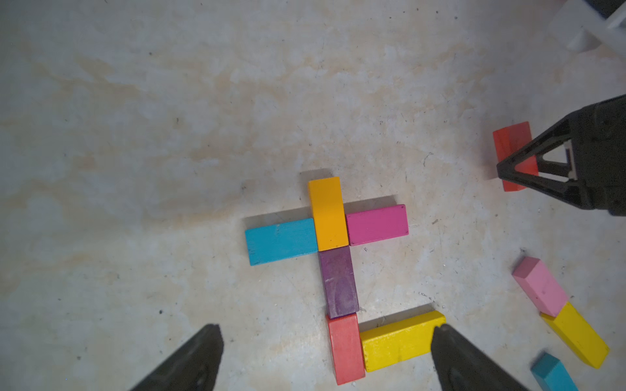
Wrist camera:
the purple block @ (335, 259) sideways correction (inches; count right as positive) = 0.6
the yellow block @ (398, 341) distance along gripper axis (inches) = 2.7
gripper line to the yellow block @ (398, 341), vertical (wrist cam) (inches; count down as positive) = 4.5
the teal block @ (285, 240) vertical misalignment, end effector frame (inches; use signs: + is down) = 0.9
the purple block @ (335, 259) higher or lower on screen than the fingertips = higher
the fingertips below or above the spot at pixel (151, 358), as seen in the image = above
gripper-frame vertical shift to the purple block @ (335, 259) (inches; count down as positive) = 1.7
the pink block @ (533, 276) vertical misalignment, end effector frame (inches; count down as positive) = 3.3
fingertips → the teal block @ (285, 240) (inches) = 4.0
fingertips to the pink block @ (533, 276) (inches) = 10.7
